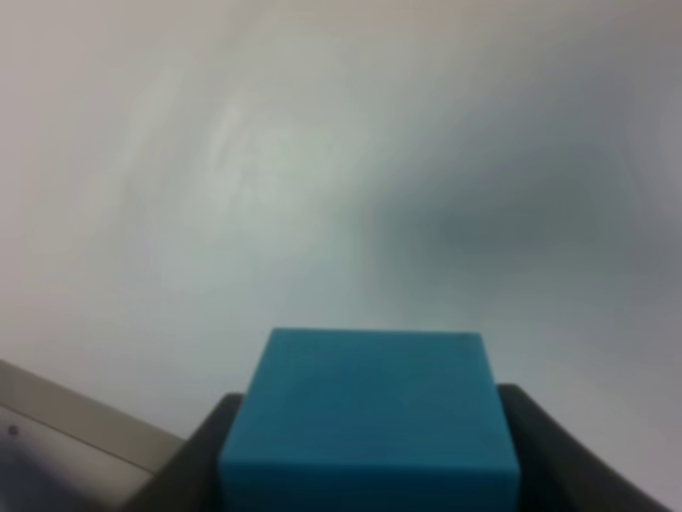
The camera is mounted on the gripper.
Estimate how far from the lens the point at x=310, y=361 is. roughly 11.0 centimeters
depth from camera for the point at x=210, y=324 roughly 29.8 centimeters
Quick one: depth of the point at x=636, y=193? roughly 26.8 centimeters
